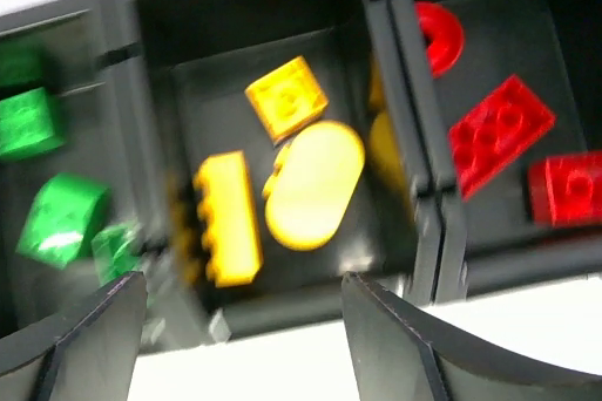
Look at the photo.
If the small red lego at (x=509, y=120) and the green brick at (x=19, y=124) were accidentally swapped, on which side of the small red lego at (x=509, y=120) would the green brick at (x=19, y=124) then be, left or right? right
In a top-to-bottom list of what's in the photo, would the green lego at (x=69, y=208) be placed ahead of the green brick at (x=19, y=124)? no
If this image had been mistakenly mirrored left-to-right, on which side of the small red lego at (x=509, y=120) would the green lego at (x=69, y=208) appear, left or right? right
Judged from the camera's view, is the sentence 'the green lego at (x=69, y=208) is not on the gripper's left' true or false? false
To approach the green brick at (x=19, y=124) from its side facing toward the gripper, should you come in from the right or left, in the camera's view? right
